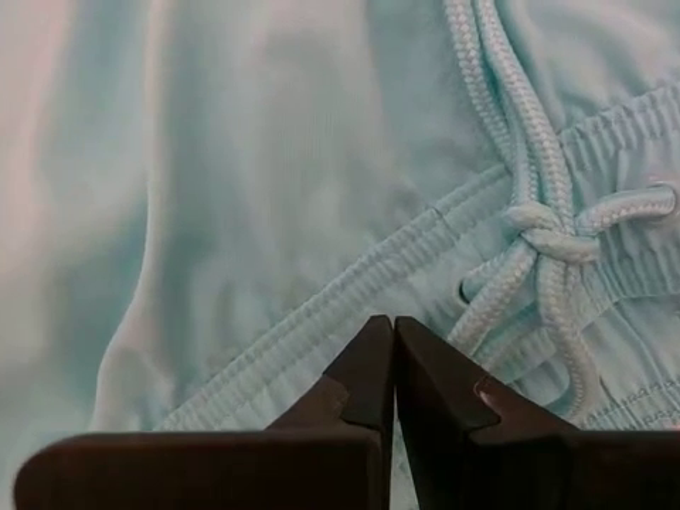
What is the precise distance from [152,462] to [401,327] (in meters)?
0.067

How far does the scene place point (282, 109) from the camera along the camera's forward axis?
4.95 inches

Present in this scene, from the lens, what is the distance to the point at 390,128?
126 millimetres

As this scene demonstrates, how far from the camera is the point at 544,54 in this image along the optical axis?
0.391 ft

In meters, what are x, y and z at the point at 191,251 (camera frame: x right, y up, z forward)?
(-0.041, 0.001, 0.128)

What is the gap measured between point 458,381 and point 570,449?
0.037m

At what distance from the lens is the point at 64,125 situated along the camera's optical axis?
142mm

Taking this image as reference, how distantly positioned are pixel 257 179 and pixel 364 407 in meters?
0.079

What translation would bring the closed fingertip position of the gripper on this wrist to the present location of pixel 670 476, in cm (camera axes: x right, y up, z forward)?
(1.3, 0.3, -7.4)

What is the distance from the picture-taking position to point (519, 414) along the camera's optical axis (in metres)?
0.061

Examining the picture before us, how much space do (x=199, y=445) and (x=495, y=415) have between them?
0.135 feet

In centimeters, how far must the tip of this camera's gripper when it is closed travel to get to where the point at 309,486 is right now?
7.5

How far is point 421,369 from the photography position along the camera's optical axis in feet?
0.255

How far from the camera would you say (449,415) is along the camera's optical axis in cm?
6.3

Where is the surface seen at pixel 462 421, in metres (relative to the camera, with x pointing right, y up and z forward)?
(0.016, -0.022, 0.060)

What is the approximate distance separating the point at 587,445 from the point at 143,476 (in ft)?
0.113

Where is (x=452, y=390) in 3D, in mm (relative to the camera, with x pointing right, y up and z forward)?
(17, -20, 68)

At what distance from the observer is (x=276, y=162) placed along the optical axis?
126mm

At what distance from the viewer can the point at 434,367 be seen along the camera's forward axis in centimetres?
7.7
